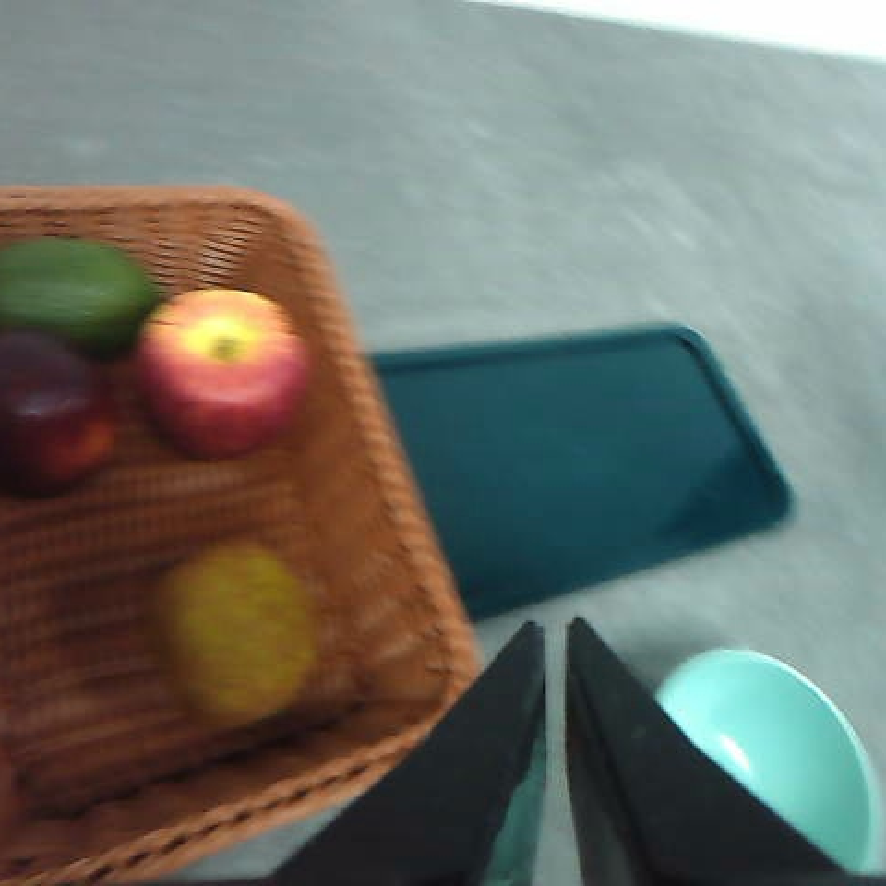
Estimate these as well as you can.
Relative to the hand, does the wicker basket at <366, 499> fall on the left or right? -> left
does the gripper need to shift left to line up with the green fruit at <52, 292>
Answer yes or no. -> yes
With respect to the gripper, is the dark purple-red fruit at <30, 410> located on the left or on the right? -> left
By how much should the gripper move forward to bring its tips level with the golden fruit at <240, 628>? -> 6.6 inches
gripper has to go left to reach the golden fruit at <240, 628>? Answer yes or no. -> yes
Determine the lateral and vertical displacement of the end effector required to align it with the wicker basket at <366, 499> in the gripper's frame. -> left: 3.4 inches and down: 3.3 inches
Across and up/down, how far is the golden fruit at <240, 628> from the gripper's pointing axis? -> left: 4.7 inches and down: 4.2 inches
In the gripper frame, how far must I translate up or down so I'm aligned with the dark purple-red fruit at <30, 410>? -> down: 1.1 inches
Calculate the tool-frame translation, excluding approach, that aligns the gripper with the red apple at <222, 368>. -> left: 5.5 inches and down: 0.9 inches
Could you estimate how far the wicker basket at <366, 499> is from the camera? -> 14.7 inches
